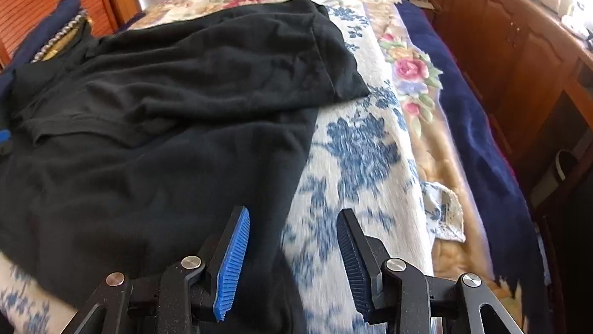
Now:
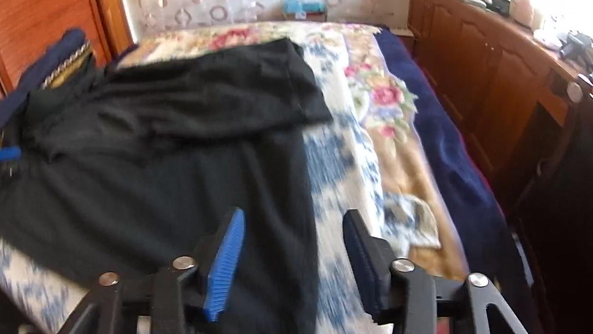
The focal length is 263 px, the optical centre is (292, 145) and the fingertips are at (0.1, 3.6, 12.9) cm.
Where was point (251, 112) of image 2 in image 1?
[267, 84]
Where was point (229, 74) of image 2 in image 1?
[239, 36]
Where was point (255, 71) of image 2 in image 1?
[272, 33]
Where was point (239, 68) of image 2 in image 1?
[252, 30]
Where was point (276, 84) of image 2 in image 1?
[299, 49]
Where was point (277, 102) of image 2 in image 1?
[300, 72]
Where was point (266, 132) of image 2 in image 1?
[284, 108]
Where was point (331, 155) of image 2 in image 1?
[367, 139]
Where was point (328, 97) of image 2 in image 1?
[361, 69]
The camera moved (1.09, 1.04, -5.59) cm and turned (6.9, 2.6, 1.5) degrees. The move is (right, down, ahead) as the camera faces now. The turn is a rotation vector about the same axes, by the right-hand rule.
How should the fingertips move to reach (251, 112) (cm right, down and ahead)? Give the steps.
Match in image 1: (267, 84)
Lens distortion: small
Without the rotation = (267, 84) rotated by (-6.9, -2.6, -1.5) degrees = (254, 117)
Disparity in y = 117 - 112 = 5 px, too small to triangulate
Depth ≈ 25.9 cm
Right of the camera = (x - centre x) · depth / focal length = (251 - 292) · 25.9 / 263 = -4.0 cm
Down from the camera = (y - centre y) · depth / focal length = (112 - 145) · 25.9 / 263 = -3.2 cm
From the fingertips = (right, down, depth) - fingertips = (-4.0, -3.2, 25.9) - (0.1, 3.6, 12.9) = (-4.1, -6.8, 13.0) cm
Between the fingers? no
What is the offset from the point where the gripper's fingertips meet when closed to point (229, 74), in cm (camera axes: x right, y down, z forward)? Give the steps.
Match in image 1: (239, 36)
Lens distortion: small
Without the rotation = (239, 36) rotated by (-6.9, -2.6, -1.5) degrees = (227, 72)
Disparity in x = 227 - 229 = -2 px, too small to triangulate
Depth ≈ 30.7 cm
Right of the camera ≈ -7.7 cm
Down from the camera ≈ -8.7 cm
From the fingertips = (right, down, depth) - fingertips = (-7.7, -8.7, 30.7) - (0.1, 3.6, 12.9) = (-7.8, -12.3, 17.8) cm
Between the fingers? no
